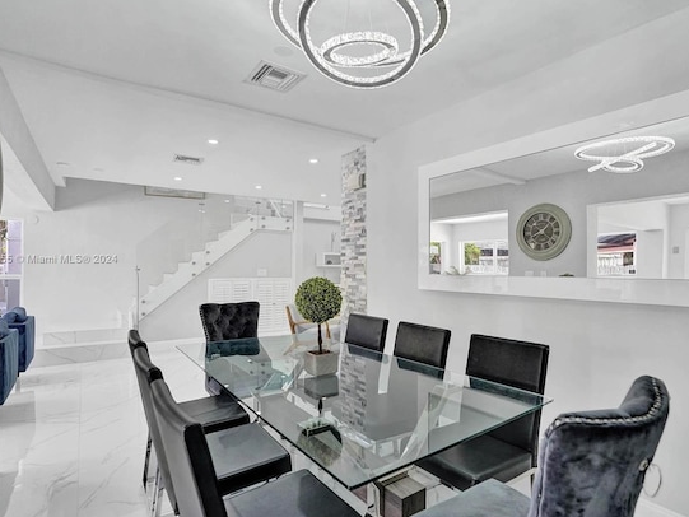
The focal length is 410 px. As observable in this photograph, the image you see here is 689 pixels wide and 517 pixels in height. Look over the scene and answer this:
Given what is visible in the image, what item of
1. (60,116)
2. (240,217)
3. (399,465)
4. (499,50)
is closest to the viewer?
(399,465)

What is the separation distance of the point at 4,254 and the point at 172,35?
245 inches

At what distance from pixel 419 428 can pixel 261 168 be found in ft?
14.6

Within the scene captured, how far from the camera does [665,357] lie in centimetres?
203

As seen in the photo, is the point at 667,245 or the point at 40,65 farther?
the point at 40,65

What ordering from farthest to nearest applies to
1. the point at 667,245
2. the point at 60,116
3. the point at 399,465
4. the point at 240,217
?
the point at 240,217 > the point at 60,116 > the point at 667,245 > the point at 399,465

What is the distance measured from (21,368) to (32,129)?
2.65m

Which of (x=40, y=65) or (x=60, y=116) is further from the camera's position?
(x=60, y=116)

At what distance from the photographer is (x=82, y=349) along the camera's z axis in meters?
6.13

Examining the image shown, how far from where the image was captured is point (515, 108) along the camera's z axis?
2.78m

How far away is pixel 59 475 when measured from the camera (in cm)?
271

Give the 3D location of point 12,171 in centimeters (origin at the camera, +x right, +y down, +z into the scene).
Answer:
(-322, -85, 411)

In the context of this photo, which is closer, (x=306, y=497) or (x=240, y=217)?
(x=306, y=497)

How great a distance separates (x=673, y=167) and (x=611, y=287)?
0.68 m

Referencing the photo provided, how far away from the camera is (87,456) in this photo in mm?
2992

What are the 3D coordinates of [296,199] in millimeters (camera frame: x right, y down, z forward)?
(-900, -1116, 7734)

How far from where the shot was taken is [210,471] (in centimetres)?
100

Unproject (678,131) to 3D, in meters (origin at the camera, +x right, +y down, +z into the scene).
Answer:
(1.69, -0.64, 2.00)

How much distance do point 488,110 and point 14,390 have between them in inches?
223

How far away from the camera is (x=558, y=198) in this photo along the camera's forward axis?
8.11 ft

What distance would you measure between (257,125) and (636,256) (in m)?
3.15

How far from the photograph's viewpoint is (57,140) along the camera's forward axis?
4364 millimetres

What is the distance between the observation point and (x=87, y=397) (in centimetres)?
443
